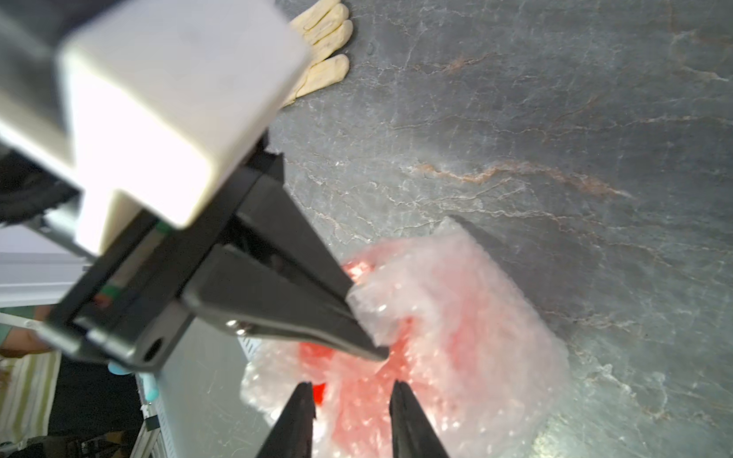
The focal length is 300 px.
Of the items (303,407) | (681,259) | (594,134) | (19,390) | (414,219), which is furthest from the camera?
(19,390)

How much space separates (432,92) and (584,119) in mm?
137

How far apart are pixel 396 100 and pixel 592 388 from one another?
0.301m

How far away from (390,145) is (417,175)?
1.98 inches

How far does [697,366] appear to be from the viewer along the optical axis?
193 mm

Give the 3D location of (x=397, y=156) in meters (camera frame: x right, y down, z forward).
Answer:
(0.033, -0.076, 0.337)

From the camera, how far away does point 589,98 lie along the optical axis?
23.9 centimetres

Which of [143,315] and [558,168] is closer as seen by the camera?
[143,315]

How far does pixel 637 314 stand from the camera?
0.210m

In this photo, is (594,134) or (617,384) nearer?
(617,384)

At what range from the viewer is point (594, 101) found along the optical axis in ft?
0.777

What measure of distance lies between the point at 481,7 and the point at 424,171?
0.153 metres

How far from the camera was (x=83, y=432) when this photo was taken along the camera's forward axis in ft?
3.261

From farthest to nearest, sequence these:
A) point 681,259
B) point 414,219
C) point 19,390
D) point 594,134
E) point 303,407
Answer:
1. point 19,390
2. point 414,219
3. point 594,134
4. point 681,259
5. point 303,407

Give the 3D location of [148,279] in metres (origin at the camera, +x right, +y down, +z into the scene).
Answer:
(-0.065, 0.014, 0.084)

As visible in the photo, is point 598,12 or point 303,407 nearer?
point 303,407

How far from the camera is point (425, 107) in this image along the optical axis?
1.058ft

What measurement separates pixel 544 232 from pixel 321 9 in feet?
1.322

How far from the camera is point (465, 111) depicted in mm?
295

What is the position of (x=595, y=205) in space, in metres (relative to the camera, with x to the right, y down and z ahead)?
(0.167, -0.016, 0.229)

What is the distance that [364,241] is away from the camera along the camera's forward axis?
1.152ft

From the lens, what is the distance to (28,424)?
0.939 meters
